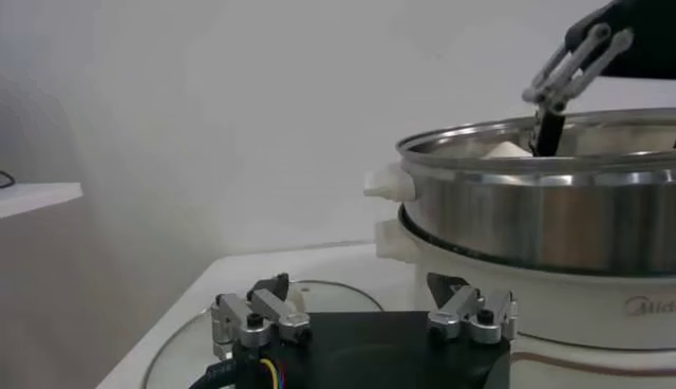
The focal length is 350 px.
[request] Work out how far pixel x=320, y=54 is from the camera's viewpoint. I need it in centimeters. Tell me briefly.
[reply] The z-distance from the camera to pixel x=320, y=54 is 60.5 cm.
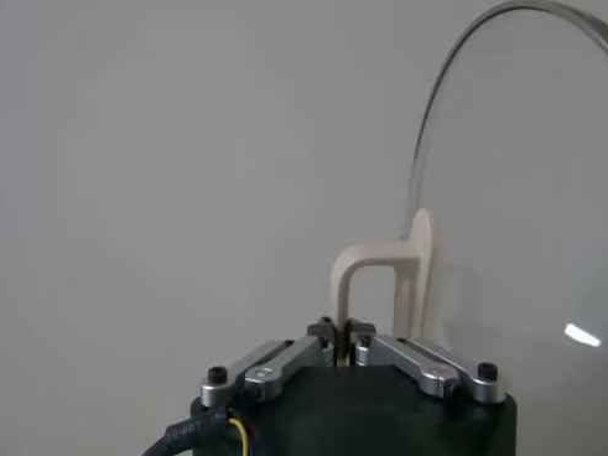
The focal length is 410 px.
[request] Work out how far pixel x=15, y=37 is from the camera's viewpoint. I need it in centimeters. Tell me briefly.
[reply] The z-distance from the camera to pixel x=15, y=37 is 52.6 cm.
